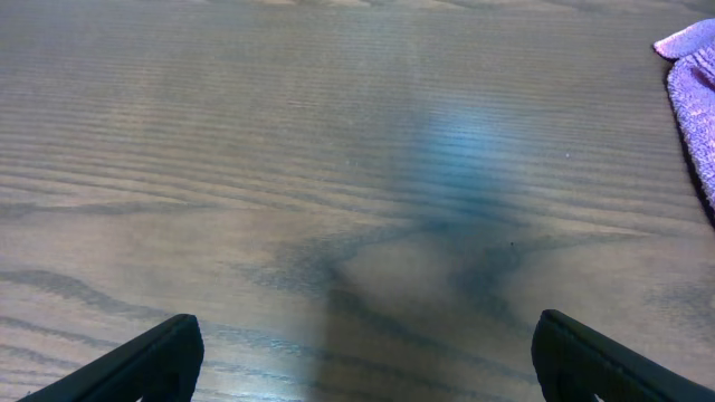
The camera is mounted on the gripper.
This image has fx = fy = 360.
* **forward gap from the fingertips along the gripper's pointing direction to the purple cloth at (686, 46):** 8 inches
* **lateral correction for the purple cloth:** right by 9 inches
* **Gripper-view vertical move to the purple cloth:** up
